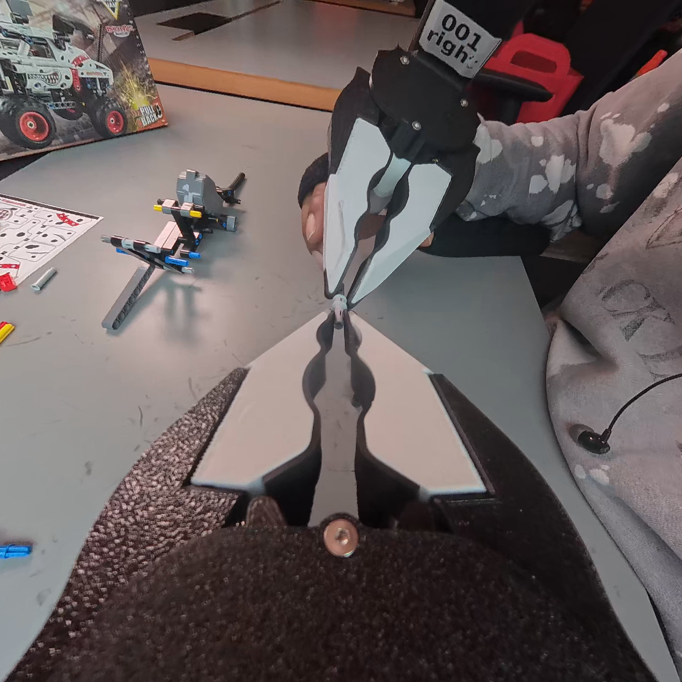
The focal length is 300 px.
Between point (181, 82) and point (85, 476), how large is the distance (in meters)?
0.689

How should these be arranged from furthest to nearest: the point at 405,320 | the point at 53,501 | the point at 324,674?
1. the point at 405,320
2. the point at 53,501
3. the point at 324,674

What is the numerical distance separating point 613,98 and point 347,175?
0.937 feet

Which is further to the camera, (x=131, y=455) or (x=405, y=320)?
(x=405, y=320)

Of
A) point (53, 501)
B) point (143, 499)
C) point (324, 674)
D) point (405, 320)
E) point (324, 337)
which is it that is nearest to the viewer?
point (324, 674)

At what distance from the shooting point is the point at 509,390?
9.07 inches

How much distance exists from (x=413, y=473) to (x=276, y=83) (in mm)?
691

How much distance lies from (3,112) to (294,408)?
1.653 ft

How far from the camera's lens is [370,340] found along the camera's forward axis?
113 millimetres

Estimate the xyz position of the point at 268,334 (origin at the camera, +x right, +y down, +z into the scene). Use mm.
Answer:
(-58, -5, 239)

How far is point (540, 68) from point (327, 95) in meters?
0.626

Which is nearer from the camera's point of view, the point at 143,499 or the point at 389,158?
the point at 143,499

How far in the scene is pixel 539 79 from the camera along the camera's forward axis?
745mm

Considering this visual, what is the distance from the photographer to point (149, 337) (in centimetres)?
22.5

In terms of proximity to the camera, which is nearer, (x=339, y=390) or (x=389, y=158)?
(x=389, y=158)

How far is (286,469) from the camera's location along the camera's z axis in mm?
67

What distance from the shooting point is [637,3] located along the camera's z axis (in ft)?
2.325

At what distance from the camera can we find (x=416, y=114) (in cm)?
17.7

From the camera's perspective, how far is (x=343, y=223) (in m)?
0.156

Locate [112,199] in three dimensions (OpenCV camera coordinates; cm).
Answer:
(-25.0, -15.4, 32.6)

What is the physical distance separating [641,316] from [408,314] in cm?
15.2

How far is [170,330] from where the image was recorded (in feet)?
0.759

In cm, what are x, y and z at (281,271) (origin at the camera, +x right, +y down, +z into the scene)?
(-5.7, -6.6, 28.5)
